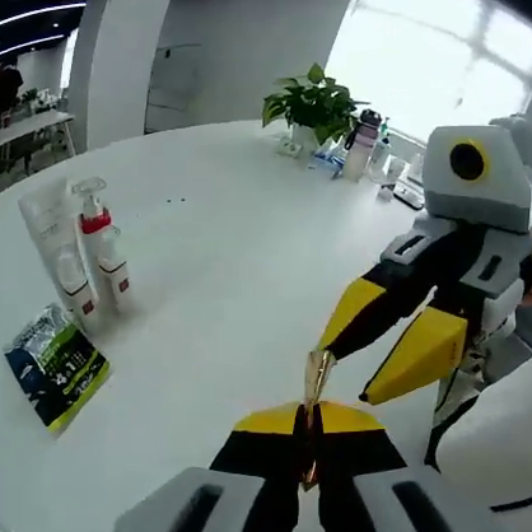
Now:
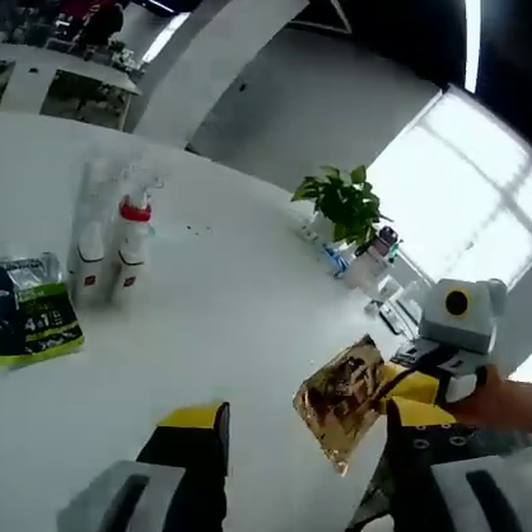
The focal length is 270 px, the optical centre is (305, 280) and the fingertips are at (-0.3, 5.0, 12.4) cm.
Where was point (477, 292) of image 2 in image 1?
[493, 140]
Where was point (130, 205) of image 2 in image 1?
[87, 219]
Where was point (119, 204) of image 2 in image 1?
[77, 224]
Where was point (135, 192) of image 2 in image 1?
[86, 204]
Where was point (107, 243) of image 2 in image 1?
[88, 264]
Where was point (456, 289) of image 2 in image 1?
[460, 141]
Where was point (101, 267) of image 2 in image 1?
[94, 288]
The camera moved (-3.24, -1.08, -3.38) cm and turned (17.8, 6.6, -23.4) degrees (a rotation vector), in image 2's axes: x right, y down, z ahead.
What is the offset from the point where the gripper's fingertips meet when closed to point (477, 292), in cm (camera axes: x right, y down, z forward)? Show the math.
In image 1: (493, 140)
Lens distortion: too large to triangulate
Estimated depth ~ 21.4 cm
Right of the camera ~ 16.1 cm
Down from the camera ~ 1.0 cm
Offset = (right, down, depth) - fingertips = (16.1, 1.0, 21.4) - (-0.3, 5.0, 12.4) = (16.4, -4.0, 9.0) cm
Would closing now pinch that exact spot? no
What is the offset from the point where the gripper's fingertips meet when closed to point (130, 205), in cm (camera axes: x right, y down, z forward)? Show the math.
In image 1: (87, 219)
Lens distortion: too large to triangulate
Estimated depth ~ 24.6 cm
Right of the camera ~ -19.5 cm
Down from the camera ~ -8.4 cm
Offset = (right, down, depth) - fingertips = (-19.5, -8.4, 24.6) - (-0.3, 5.0, 12.4) = (-19.2, -13.4, 12.2) cm
Would closing now pinch that exact spot? no
